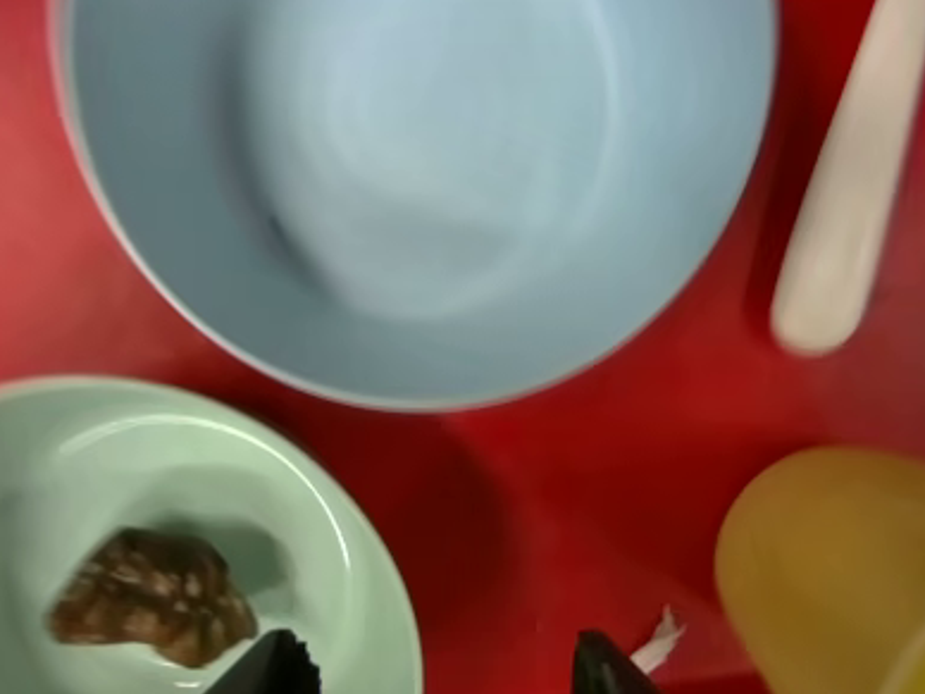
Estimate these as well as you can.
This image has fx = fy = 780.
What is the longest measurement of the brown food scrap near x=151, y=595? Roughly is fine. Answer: roughly 4 centimeters
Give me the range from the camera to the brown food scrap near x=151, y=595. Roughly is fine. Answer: roughly 17 centimeters
